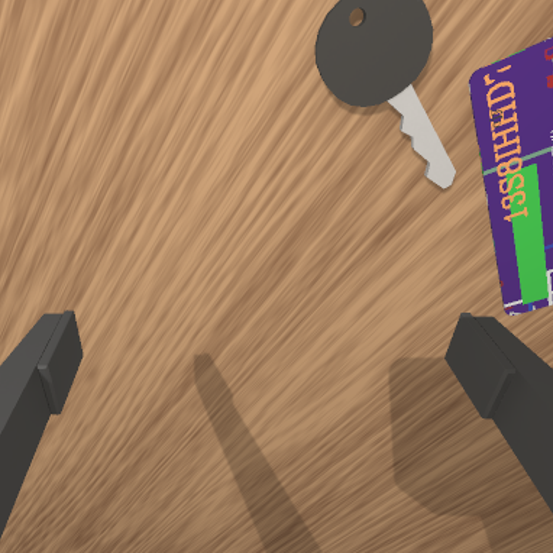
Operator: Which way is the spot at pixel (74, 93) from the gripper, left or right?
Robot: Left.
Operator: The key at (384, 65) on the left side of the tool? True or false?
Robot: False.
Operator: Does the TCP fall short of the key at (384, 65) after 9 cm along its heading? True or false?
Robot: False.
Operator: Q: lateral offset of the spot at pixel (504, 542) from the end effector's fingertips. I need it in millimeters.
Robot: Right: 141 mm.
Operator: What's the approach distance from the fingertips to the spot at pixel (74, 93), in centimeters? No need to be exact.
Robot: 5 cm.
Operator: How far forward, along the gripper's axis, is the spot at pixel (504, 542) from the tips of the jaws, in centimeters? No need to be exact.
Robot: 5 cm.
